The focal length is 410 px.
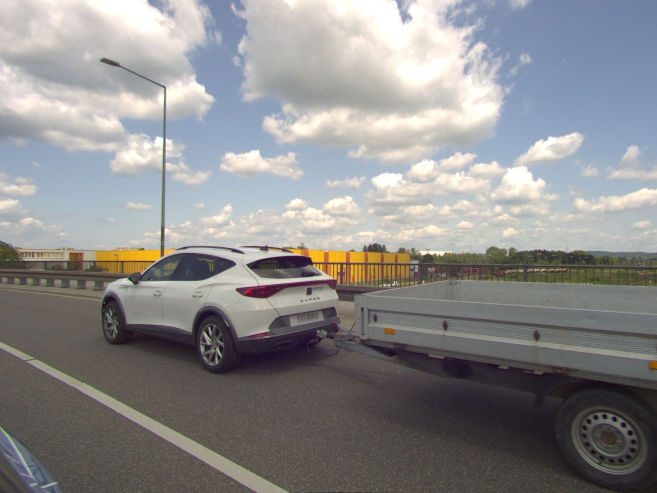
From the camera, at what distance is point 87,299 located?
1351cm

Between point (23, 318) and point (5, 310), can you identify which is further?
point (5, 310)

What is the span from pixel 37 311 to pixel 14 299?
13.8 ft

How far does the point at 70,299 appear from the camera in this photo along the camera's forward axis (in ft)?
44.1

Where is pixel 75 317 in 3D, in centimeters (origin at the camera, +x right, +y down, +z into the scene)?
(-581, 158, 961)

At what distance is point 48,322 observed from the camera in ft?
29.4

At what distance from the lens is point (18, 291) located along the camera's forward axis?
16.8 m

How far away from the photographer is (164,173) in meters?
18.0

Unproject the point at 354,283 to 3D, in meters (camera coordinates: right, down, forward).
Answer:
(0.27, 0.37, 4.26)

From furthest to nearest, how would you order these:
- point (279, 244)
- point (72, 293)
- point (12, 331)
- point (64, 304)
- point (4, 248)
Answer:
point (4, 248)
point (72, 293)
point (64, 304)
point (12, 331)
point (279, 244)

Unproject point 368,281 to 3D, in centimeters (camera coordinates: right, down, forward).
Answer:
(43, 37, 443)

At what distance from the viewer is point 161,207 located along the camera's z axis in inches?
707

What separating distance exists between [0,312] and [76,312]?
207 cm

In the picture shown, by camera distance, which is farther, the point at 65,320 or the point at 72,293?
the point at 72,293

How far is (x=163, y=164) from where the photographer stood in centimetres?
1802

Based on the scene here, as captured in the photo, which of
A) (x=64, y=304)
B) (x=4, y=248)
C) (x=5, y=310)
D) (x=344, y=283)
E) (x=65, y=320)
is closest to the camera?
(x=344, y=283)

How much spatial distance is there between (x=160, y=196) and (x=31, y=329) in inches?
410

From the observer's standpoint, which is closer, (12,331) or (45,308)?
(12,331)

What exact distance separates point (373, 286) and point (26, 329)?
757 cm

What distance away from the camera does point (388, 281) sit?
471 cm

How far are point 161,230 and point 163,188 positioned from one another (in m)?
1.78

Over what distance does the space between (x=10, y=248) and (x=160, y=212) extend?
2832 inches

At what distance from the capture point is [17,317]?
9.89 metres
